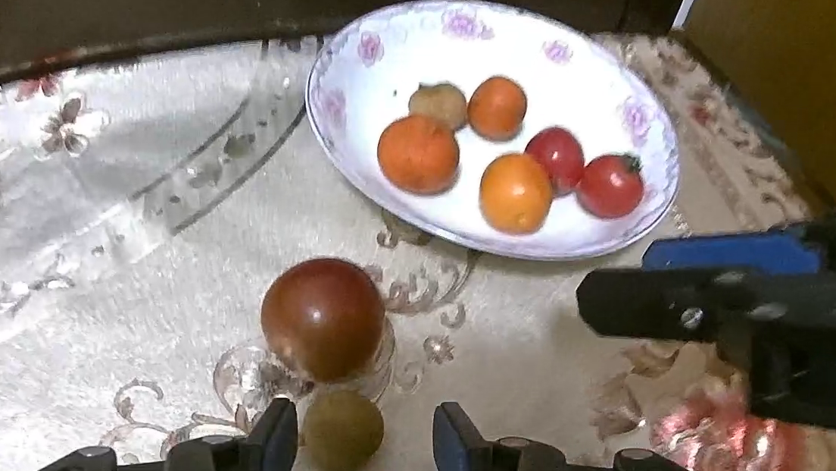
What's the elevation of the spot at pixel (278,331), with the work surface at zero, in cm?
2.6

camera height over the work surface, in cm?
19.1

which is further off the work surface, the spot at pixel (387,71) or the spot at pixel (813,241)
spot at pixel (813,241)

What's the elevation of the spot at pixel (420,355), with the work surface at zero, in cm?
0.0

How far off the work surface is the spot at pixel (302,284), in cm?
3.5

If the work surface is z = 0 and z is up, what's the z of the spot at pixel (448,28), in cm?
2.7

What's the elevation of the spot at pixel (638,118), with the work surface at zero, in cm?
3.4

